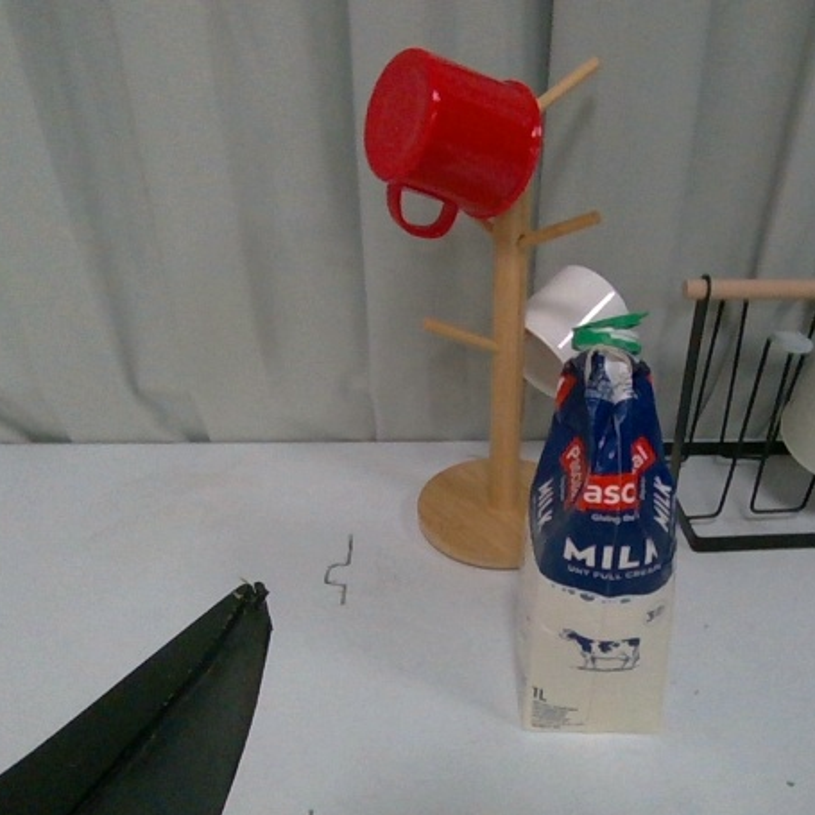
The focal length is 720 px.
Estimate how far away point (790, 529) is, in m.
0.526
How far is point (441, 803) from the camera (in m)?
0.343
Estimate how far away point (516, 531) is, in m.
0.503
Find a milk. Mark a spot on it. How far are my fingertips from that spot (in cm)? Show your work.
Where the fingertips would meet: pixel (544, 591), depth ≈ 10.2 cm
Milk: pixel (602, 540), depth ≈ 30.2 cm
Forward = object depth − fingertip depth = 30.2 − 10.2 = 20.0 cm
Right of the fingertips ≈ 4.2 cm
Down from the fingertips ≈ 2.0 cm
Distance = √(forward² + right² + down²) = √(20.0² + 4.2² + 2.0²) = 20.5 cm
